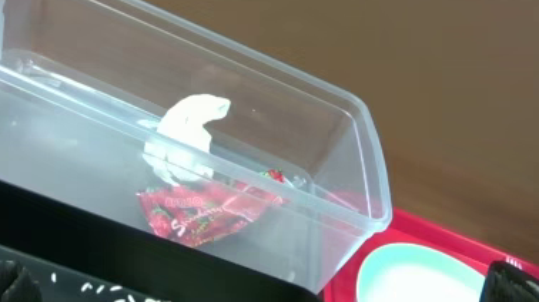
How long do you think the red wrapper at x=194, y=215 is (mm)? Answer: Around 73 millimetres
